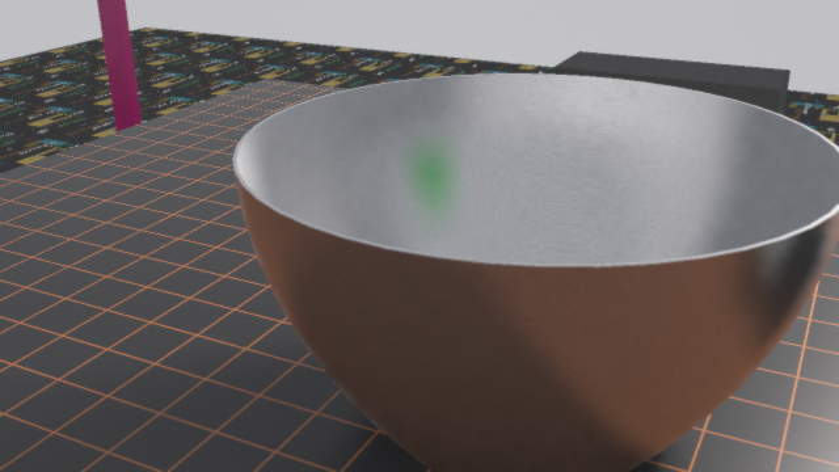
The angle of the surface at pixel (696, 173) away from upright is 18 deg.
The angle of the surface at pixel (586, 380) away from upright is 19 deg.
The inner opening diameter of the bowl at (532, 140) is 19.6 cm.
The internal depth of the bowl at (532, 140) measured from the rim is 10.0 cm.
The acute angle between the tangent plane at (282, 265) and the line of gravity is 12 deg.
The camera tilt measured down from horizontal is 23 deg.
